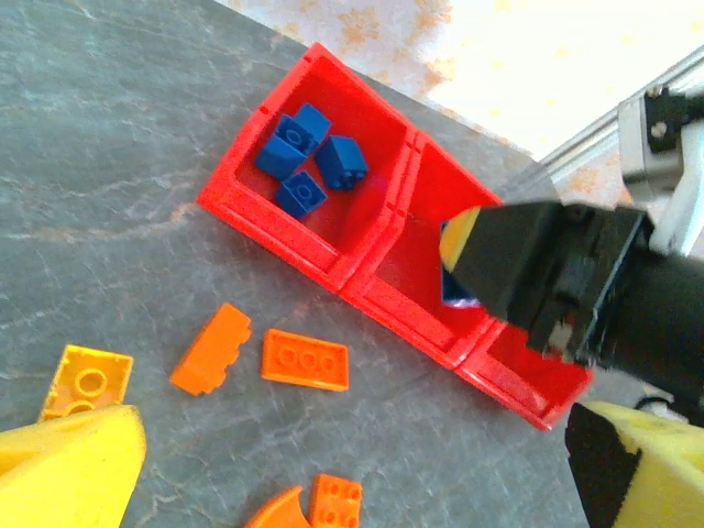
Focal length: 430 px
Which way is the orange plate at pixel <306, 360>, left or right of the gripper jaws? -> Left.
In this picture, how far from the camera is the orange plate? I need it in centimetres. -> 30.6 cm.
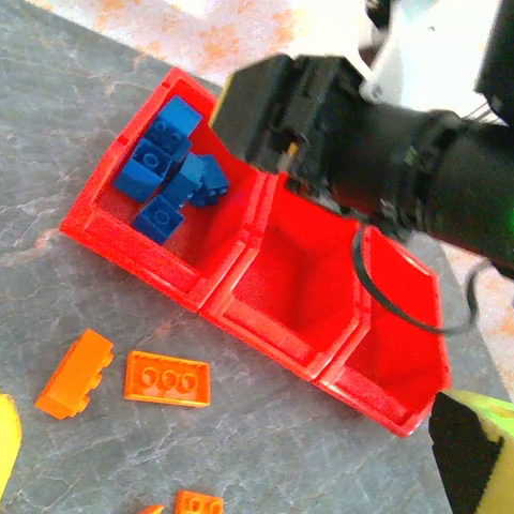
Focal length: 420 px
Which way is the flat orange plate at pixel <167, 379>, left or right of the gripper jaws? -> Left.
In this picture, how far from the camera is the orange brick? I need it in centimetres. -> 25.1 cm.
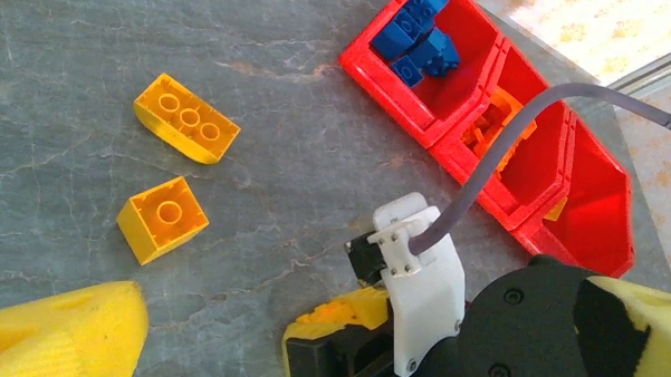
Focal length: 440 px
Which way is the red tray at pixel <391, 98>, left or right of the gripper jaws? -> Right.
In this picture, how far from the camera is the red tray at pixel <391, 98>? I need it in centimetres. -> 40.4 cm.
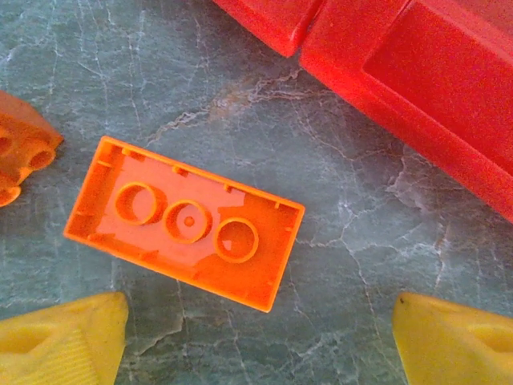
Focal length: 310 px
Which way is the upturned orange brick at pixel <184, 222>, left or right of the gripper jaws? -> Left.
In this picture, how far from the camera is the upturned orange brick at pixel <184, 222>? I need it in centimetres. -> 9.5 cm.
